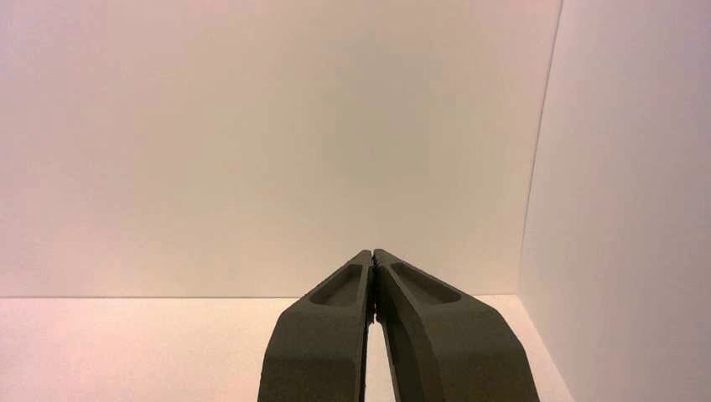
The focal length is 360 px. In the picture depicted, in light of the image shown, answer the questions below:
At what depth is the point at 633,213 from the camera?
1.270ft

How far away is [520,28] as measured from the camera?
1.633ft

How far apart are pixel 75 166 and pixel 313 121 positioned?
422mm

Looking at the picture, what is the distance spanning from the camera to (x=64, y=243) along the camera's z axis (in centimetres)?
66.6

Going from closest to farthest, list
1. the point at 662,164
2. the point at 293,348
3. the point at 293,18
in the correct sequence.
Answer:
the point at 293,348, the point at 662,164, the point at 293,18

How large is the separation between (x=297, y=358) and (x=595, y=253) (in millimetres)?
493

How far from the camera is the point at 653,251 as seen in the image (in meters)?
0.366

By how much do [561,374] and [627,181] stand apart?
30.2 cm

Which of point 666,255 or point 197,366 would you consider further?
point 197,366

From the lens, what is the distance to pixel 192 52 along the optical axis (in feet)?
1.724

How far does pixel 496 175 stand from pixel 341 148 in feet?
0.829

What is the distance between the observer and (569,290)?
0.499 metres

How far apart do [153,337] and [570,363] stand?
655mm

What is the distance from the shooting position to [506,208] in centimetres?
59.2

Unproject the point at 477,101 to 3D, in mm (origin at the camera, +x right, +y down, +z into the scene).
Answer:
(185, -146, 533)

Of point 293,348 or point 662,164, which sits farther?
point 662,164

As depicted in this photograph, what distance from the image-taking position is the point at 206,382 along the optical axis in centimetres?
51.8

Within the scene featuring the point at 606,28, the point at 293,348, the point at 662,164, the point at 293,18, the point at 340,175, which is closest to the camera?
the point at 293,348

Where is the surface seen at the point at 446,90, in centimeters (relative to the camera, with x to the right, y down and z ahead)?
(13.8, -16.1, 52.9)

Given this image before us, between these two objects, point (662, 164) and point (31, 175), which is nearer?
point (662, 164)

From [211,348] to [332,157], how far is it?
36.7 cm

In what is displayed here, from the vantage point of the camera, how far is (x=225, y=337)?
59.6 cm

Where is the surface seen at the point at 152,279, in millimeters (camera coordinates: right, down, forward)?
(-390, 156, 686)
